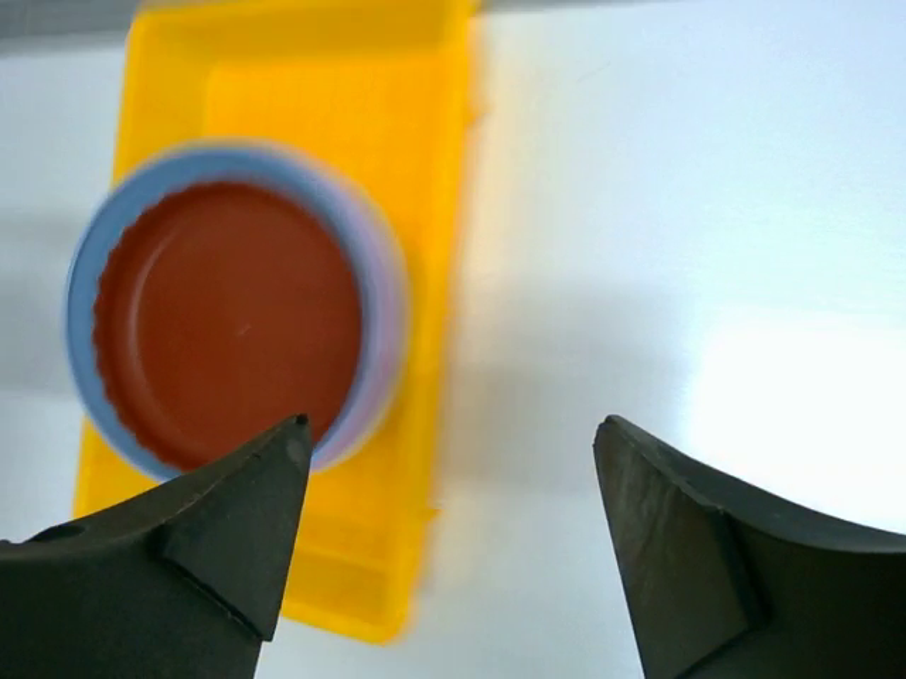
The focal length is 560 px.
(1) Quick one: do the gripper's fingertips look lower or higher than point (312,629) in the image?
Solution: higher
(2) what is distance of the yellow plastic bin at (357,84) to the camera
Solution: 38.9 centimeters
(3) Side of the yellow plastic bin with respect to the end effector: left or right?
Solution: left
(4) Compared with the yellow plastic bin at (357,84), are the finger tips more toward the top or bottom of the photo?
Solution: bottom
